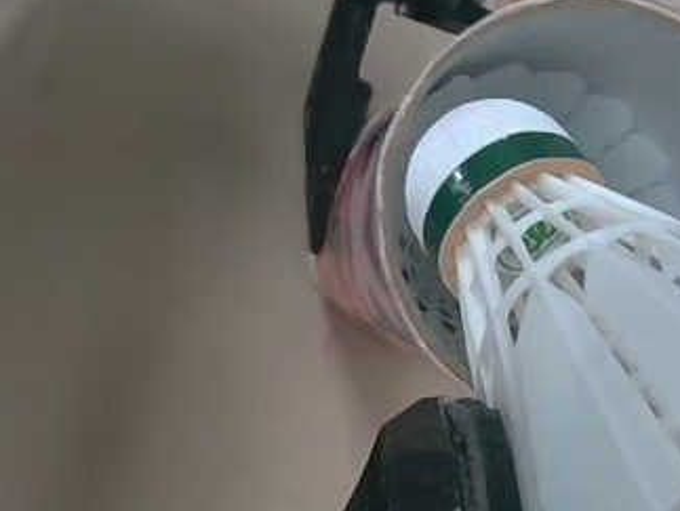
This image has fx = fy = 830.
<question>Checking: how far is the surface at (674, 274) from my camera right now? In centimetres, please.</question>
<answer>8.1 centimetres.</answer>
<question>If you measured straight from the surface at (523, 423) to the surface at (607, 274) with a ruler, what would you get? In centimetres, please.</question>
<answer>1.9 centimetres.</answer>
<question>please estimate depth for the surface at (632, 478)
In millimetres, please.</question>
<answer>64 millimetres.</answer>
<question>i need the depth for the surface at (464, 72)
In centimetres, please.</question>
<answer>13.9 centimetres.</answer>
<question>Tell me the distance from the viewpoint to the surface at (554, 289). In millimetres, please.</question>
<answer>83 millimetres.</answer>
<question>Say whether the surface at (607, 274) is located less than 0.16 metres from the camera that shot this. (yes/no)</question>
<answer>Yes.</answer>
